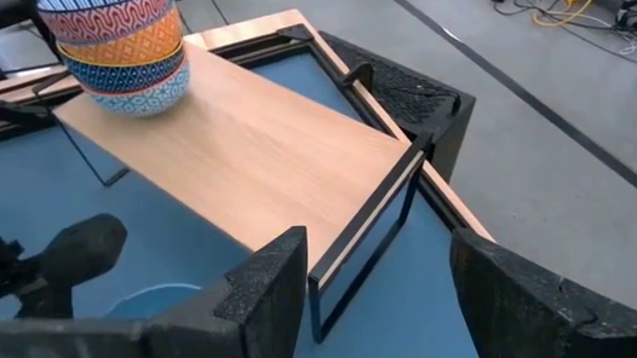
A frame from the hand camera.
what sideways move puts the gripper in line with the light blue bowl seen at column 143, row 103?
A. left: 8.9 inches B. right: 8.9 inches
A. left: 8.9 inches
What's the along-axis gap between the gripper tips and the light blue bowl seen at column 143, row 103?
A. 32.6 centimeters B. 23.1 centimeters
A. 32.6 centimeters
